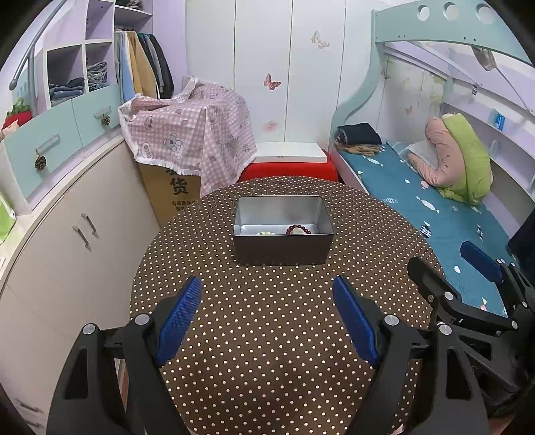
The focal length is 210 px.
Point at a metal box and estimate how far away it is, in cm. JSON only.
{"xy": [257, 213], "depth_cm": 37.8}
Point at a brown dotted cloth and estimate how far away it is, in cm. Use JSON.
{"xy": [266, 360], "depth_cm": 21.8}
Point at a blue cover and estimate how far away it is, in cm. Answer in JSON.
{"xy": [446, 222], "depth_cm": 84.6}
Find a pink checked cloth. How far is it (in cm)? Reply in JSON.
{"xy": [201, 135], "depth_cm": 81.5}
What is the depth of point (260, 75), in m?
1.257
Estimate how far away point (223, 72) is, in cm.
121.5
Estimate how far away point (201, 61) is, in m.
1.123
